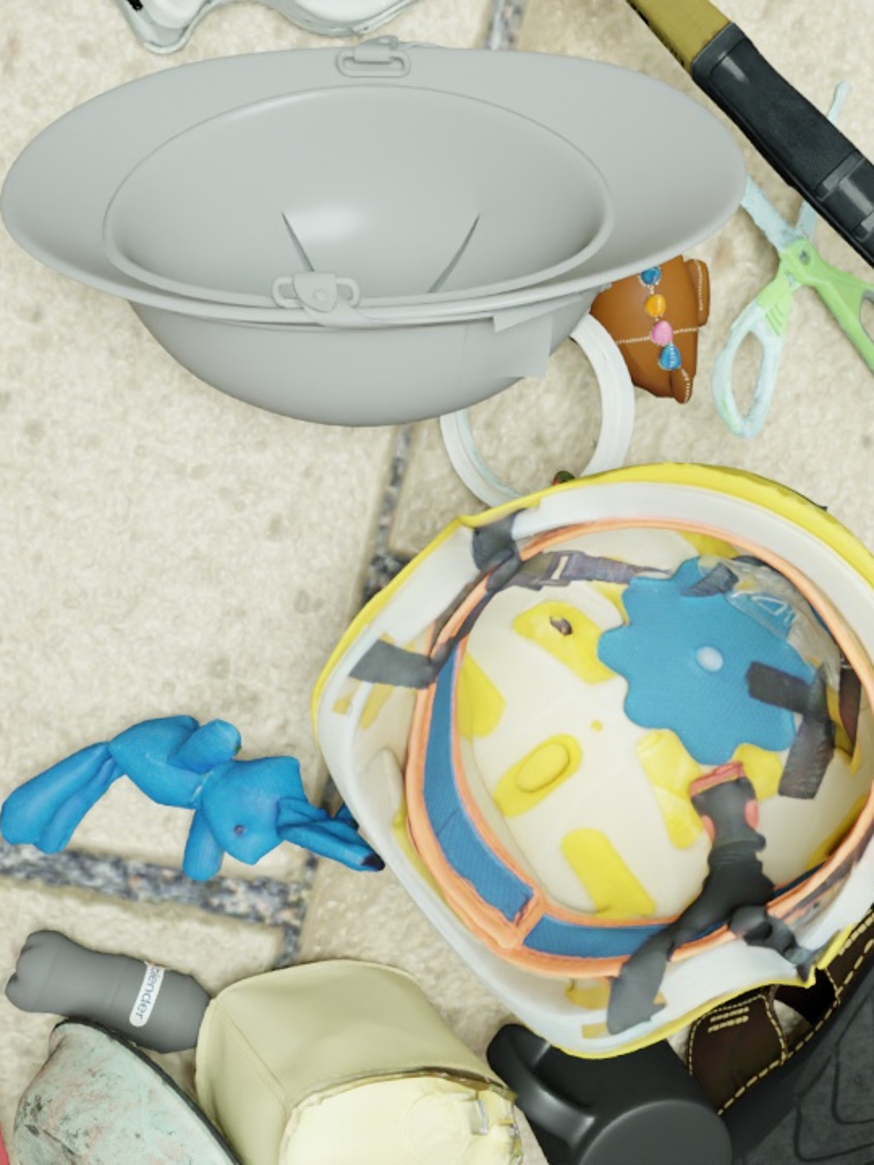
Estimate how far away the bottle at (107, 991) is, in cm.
67.4
